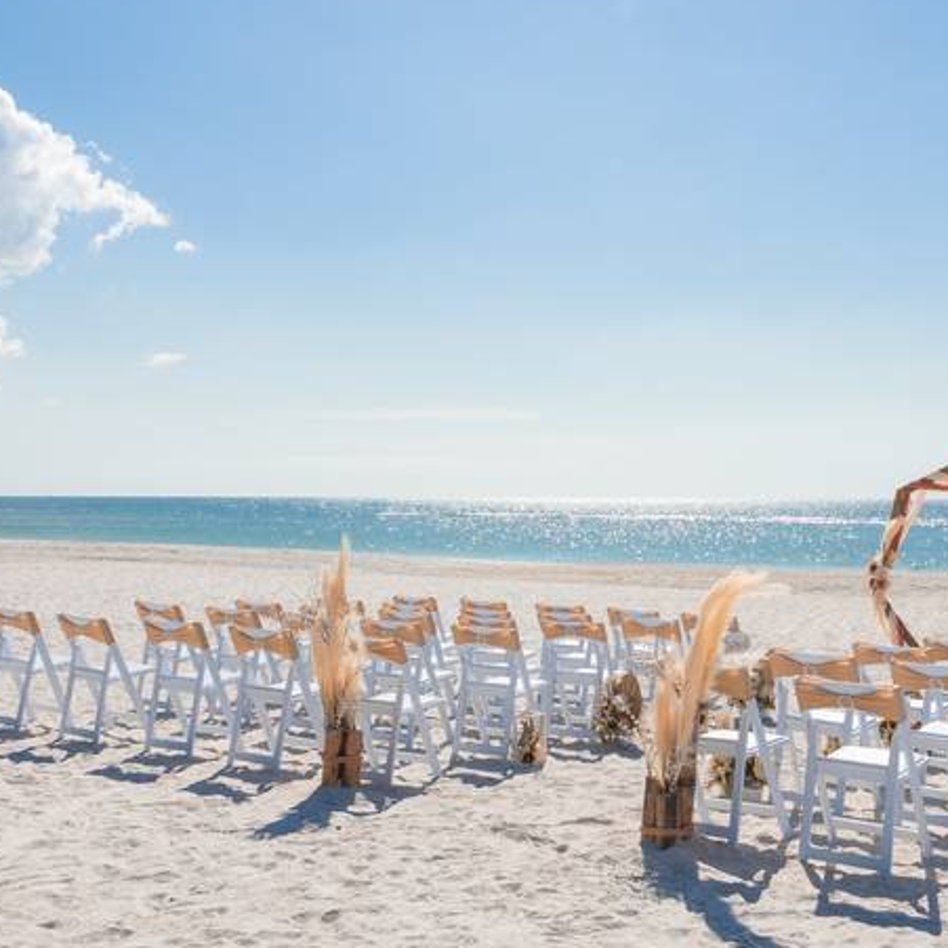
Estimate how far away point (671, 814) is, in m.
5.387
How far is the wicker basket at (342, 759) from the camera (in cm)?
637.1
